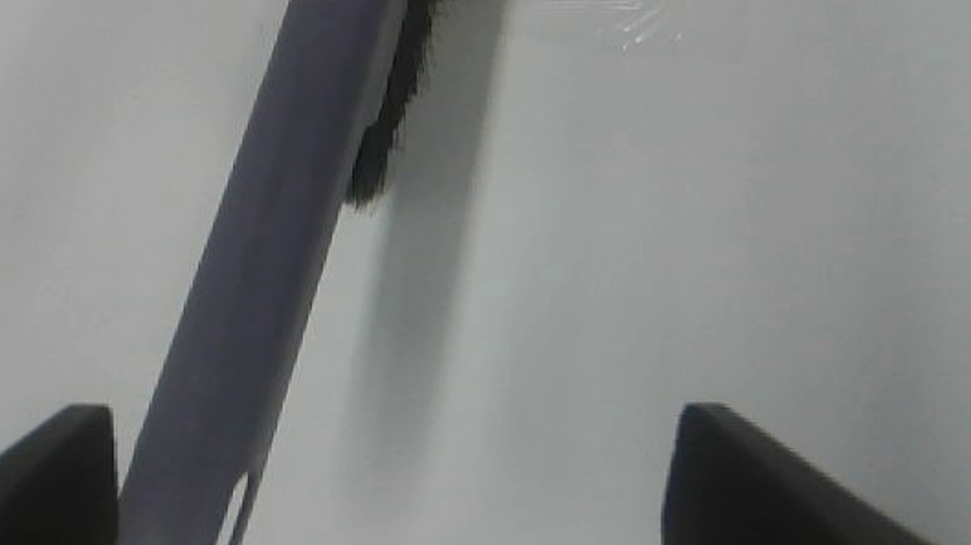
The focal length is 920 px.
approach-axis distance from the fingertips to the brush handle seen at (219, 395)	0.078 m.
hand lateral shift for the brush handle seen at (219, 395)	Left 0.037 m.
